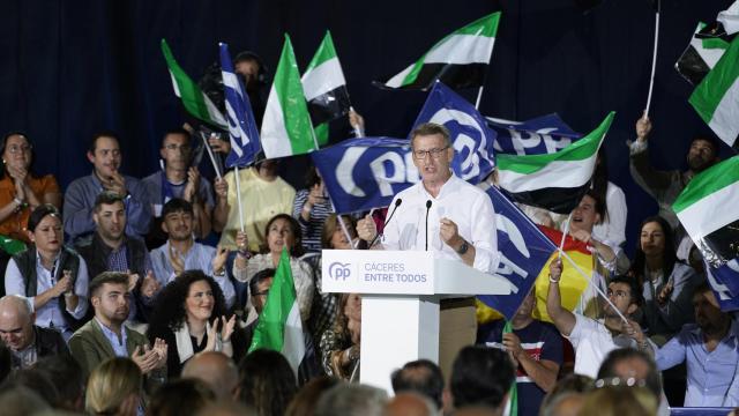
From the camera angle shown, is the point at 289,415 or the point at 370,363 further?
the point at 370,363

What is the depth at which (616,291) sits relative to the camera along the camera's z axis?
15034 mm

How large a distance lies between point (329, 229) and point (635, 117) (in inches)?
156

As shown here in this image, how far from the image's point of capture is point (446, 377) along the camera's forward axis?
1161 centimetres

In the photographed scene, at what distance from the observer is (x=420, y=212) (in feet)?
40.6

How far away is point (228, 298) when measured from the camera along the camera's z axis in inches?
647

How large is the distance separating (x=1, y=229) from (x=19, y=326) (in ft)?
12.3

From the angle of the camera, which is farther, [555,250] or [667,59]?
[667,59]

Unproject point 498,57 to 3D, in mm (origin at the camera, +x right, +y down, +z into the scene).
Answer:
(1037, -1214, 20109)

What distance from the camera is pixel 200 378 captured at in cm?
912

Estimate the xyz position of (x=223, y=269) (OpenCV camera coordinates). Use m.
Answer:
(-0.97, 0.41, 16.50)

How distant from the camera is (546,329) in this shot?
564 inches

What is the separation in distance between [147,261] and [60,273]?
3.54 ft

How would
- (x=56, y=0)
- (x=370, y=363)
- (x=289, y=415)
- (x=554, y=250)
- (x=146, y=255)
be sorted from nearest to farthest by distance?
(x=289, y=415) → (x=370, y=363) → (x=554, y=250) → (x=146, y=255) → (x=56, y=0)

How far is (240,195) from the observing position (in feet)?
58.2

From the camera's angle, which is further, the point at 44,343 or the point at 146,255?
the point at 146,255

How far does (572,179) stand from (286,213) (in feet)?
12.9

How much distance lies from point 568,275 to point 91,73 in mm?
5543

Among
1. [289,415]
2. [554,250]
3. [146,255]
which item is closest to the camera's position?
[289,415]

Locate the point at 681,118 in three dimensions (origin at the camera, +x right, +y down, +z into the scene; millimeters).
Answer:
(2472, -708, 19751)

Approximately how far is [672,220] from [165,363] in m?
5.19

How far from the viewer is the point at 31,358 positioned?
1367 centimetres

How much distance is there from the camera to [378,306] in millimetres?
10806
